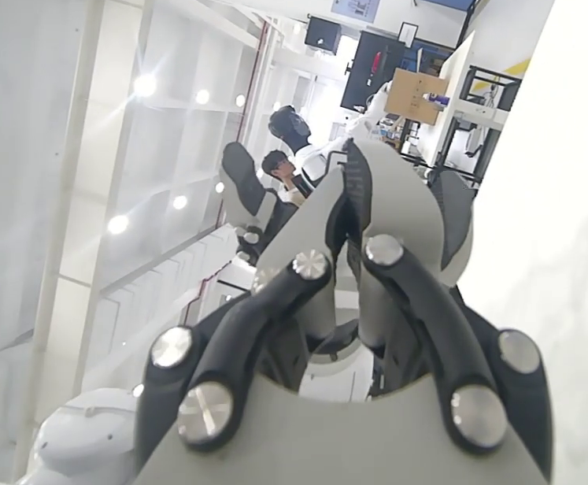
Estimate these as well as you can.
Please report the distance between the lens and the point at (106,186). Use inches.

Depth: 132.3 inches.

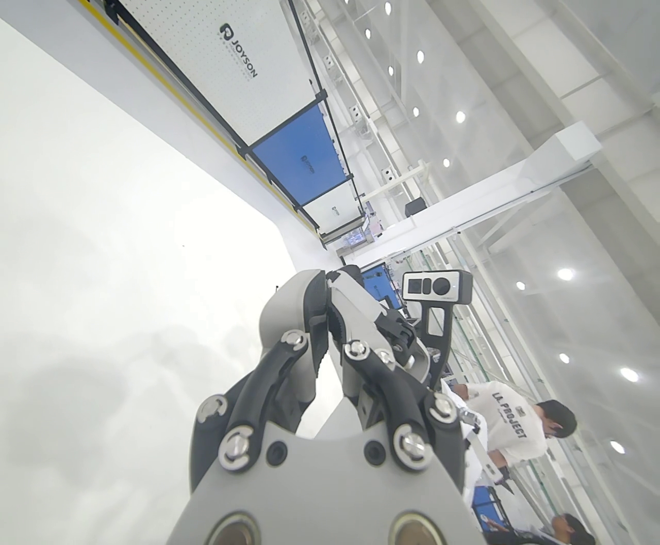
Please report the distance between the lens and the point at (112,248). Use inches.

Depth: 9.5 inches.

